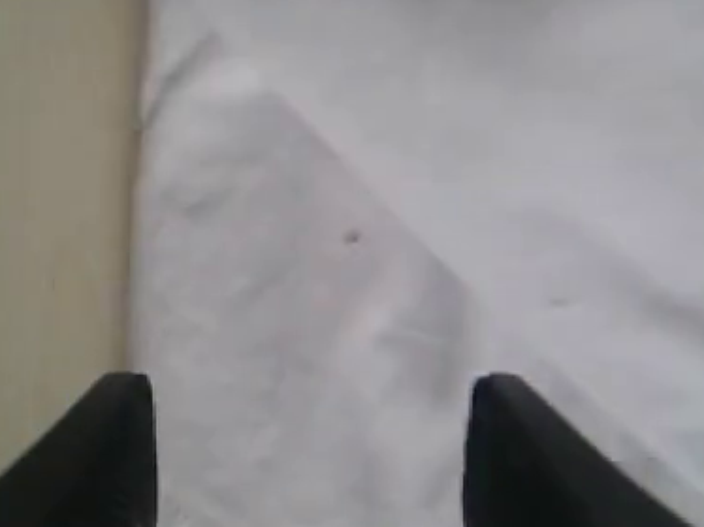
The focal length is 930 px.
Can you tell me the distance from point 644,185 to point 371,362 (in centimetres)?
7.4

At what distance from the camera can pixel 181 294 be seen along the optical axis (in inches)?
8.71

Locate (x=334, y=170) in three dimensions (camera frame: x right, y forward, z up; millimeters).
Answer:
(-4, 218, 22)

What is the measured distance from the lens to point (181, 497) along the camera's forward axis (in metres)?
0.223

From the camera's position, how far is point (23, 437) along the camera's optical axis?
0.224m

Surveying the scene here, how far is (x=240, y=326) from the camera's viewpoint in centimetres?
22.1

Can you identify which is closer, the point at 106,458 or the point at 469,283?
the point at 106,458

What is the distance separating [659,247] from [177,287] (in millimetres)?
112

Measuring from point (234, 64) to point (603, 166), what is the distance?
0.089 meters

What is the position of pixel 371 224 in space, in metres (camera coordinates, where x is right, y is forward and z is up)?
(0.005, 0.218, 0.009)

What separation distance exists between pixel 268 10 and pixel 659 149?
0.316 feet

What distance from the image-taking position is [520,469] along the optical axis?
9.8cm

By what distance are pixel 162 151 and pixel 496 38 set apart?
0.274 ft

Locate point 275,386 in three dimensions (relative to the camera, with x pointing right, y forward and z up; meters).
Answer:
(-0.018, 0.221, -0.029)

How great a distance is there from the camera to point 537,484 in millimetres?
93

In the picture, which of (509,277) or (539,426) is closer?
(539,426)

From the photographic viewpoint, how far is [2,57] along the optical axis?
0.221 meters

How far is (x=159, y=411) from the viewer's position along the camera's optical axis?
0.222m

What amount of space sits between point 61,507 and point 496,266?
0.482ft

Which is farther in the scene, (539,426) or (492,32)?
(492,32)

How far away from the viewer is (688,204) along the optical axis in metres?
0.214
